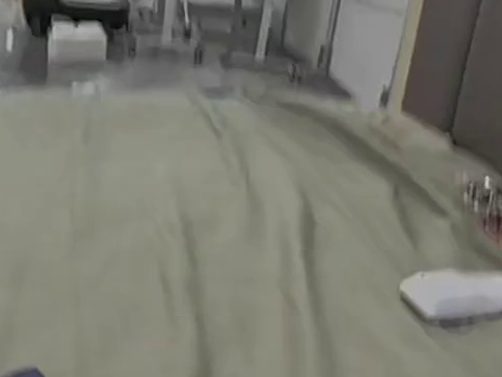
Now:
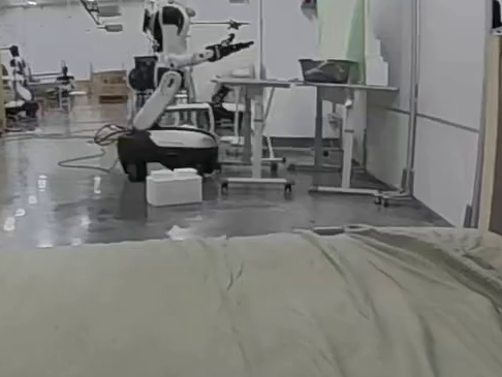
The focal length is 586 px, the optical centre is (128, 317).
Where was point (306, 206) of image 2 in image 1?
[215, 73]
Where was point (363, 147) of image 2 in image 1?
[282, 19]
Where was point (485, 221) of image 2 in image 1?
[398, 101]
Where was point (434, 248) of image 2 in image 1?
[335, 121]
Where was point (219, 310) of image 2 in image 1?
[61, 170]
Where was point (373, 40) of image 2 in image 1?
out of view
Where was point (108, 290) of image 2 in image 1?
out of view
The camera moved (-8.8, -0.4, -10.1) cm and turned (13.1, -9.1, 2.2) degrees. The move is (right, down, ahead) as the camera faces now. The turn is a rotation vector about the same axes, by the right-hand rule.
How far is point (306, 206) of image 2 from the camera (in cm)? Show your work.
Match in image 1: (215, 73)
Lens distortion: too large to triangulate
Estimated depth ≈ 338.8 cm
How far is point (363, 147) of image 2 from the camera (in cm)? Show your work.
Match in image 1: (282, 19)
Lens distortion: too large to triangulate
Estimated depth ≈ 400.4 cm
